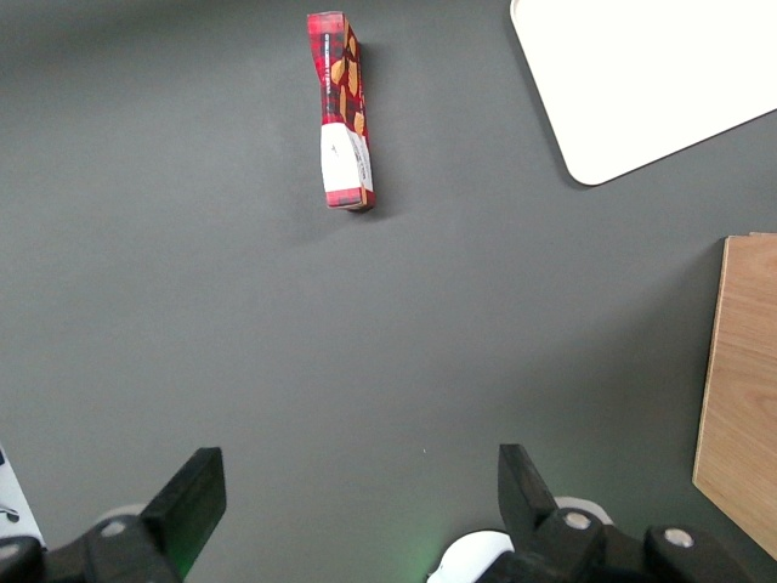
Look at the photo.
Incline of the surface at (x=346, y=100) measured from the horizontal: 77°
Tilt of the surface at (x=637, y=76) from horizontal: 0°
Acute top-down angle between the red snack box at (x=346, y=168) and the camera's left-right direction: 84°
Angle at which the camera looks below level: 82°
